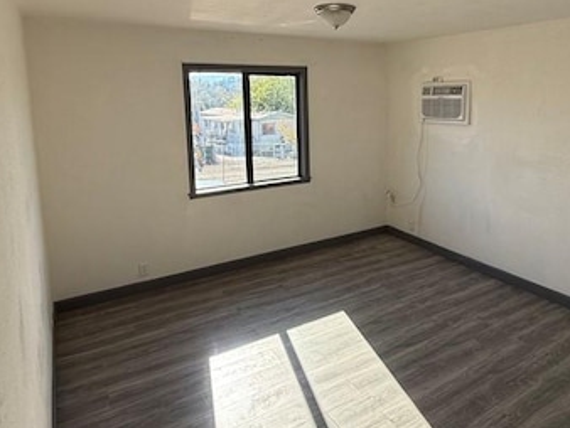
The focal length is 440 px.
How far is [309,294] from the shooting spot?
3.79 meters

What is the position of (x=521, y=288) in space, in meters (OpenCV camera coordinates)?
(2.01, 0.62, 3.51)

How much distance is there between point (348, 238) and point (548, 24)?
2.91m

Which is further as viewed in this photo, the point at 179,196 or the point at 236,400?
the point at 179,196

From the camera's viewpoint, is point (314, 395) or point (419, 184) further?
point (419, 184)

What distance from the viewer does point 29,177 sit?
2572mm

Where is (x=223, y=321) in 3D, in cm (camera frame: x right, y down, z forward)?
(-41, 75, 349)

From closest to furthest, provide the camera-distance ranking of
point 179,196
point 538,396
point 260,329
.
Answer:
point 538,396
point 260,329
point 179,196

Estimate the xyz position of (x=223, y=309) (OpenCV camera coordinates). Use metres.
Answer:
(-0.43, 0.70, 3.66)

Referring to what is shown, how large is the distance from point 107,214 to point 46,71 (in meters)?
1.15

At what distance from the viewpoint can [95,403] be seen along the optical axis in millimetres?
2764

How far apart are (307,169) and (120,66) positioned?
192 cm

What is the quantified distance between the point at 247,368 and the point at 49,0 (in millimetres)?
2484

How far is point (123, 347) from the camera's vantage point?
3.26 metres

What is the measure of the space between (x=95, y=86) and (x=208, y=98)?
88 centimetres

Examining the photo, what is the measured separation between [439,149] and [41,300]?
3332 mm

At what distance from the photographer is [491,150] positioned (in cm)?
354

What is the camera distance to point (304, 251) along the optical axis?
4.63 meters

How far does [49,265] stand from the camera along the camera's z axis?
3.64 m

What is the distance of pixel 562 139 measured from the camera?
2933 millimetres

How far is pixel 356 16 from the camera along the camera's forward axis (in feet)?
9.42

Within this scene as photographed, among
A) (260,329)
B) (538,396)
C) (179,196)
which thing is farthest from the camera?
(179,196)
